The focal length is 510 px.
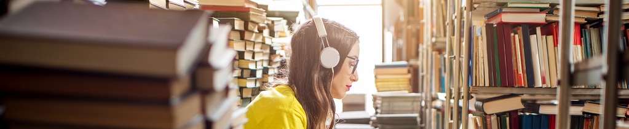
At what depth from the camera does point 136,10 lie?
0.49 m

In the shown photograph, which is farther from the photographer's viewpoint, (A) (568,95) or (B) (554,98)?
(B) (554,98)

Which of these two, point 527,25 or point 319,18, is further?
point 527,25

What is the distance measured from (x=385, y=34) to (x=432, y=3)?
9.23ft

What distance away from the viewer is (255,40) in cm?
230

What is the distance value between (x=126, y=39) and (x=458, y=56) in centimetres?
214

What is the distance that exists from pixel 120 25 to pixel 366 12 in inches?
247

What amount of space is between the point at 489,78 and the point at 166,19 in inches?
71.4

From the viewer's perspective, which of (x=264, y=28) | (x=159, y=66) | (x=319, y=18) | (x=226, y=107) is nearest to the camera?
(x=159, y=66)

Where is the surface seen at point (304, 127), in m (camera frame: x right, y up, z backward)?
(-0.03, -0.18, -1.46)

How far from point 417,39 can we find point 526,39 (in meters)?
3.52

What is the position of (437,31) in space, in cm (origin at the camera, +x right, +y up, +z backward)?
(87, 23, -359)

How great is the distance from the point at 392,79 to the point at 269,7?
2.12m

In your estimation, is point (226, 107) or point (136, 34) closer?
point (136, 34)

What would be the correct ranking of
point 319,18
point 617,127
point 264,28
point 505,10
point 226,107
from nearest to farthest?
point 226,107
point 617,127
point 319,18
point 505,10
point 264,28

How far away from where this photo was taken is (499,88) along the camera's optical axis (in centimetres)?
203

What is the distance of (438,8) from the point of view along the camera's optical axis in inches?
139

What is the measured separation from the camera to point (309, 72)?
1650mm

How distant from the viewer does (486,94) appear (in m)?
2.50

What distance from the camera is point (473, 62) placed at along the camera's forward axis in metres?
2.10

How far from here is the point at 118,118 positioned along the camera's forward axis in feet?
1.40

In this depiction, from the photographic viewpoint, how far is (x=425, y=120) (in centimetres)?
448

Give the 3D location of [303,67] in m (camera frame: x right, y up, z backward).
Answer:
(-0.04, -0.01, -1.66)
